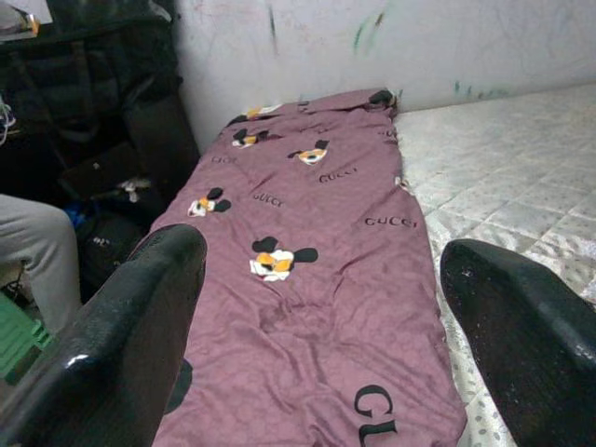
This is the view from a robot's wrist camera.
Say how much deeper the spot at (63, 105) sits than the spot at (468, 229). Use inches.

14.1

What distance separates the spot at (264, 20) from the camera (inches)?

49.6

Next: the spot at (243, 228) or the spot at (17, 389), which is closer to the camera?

spot at (17, 389)

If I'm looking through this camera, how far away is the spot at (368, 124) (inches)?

45.8

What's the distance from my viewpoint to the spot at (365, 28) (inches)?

48.6

